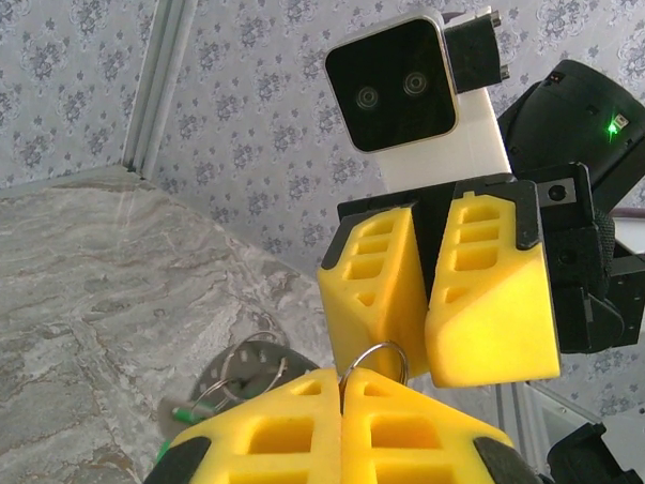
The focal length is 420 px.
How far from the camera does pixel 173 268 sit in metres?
0.568

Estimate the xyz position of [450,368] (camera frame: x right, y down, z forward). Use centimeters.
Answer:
(2.8, 2.7, 9.0)

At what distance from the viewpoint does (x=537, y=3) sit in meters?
0.541

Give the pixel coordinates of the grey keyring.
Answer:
[262,363]

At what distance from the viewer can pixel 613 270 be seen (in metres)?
0.230

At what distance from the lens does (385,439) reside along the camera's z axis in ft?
0.237

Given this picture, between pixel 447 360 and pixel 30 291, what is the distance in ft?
1.587

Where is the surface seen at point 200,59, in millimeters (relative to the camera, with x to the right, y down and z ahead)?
(-207, -309, 709)

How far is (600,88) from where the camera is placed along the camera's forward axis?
0.192 metres

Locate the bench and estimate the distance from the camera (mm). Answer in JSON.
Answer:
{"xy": [82, 302], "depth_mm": 457}

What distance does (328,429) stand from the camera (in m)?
0.066

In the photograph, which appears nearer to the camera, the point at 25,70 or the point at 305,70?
the point at 25,70

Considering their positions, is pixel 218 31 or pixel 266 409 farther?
pixel 218 31

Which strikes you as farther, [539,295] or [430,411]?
[539,295]

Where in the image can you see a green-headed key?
(187,412)

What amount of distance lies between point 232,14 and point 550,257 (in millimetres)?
676

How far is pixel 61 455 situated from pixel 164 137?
1.920 ft

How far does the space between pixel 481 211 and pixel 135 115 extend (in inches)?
29.77

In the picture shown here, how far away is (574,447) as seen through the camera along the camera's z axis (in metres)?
0.385

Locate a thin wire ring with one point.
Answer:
(378,346)

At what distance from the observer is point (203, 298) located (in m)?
0.542
